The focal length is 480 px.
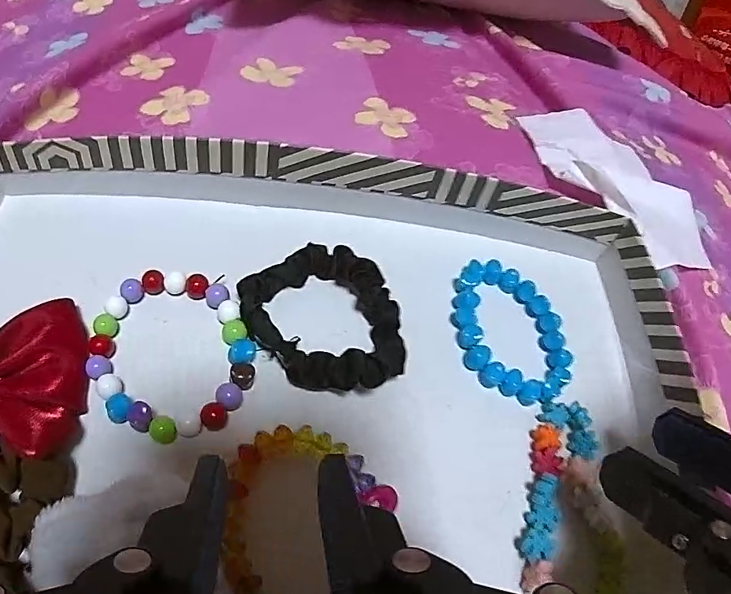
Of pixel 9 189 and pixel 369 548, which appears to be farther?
pixel 9 189

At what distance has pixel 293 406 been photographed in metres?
0.169

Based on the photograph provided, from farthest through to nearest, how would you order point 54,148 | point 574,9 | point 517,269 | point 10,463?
point 574,9 > point 517,269 > point 54,148 > point 10,463

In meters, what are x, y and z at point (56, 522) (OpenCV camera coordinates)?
(-0.078, 0.057, 0.095)

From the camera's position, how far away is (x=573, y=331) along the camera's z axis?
0.720ft

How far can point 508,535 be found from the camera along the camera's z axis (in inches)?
6.25

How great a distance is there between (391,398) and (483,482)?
48mm

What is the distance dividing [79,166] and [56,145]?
15 mm

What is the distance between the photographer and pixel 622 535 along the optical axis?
6.52 inches

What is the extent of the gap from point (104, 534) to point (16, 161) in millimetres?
184

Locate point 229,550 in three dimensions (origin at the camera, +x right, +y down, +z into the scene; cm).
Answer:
(-4.1, 8.0, 13.3)

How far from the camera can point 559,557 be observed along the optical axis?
0.513ft

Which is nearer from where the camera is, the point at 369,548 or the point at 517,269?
the point at 369,548

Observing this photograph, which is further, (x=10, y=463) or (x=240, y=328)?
(x=240, y=328)

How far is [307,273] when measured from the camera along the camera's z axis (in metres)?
0.198

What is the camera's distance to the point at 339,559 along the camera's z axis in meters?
0.077

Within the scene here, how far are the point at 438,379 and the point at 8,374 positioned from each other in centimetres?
16.0

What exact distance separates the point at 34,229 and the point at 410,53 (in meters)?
0.305

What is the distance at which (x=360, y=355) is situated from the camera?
0.562ft

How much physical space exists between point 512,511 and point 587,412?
0.054m

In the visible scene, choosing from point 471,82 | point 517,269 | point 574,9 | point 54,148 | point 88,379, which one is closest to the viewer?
point 88,379

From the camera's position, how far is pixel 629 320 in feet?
0.718

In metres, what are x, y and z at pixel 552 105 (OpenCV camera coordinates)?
(0.155, -0.154, 0.349)
